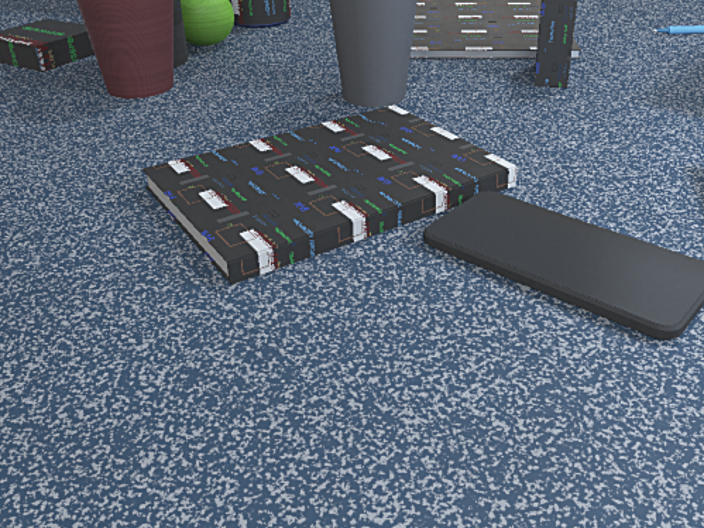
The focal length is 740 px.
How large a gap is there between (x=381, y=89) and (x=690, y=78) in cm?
29.1

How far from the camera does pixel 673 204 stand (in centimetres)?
46.1

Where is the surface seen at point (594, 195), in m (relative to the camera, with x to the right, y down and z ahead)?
(0.157, -0.044, 0.473)

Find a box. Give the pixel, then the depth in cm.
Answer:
(40, 44), 71.0 cm

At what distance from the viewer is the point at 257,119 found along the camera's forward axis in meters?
0.601

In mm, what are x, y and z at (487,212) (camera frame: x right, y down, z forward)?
(81, -31, 441)

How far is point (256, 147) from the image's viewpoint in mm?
517

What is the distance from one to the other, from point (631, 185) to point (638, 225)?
0.176 ft

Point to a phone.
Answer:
[577,263]

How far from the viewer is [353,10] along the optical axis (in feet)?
1.867

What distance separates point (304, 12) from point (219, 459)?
0.722 meters

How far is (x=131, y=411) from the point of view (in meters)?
0.321

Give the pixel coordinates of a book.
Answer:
(477, 27)

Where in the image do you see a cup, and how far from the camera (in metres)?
(373, 26), 0.573 metres

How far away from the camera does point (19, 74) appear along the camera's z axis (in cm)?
71.8

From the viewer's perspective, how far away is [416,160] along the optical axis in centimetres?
49.2

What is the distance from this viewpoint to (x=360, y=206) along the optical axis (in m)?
0.439
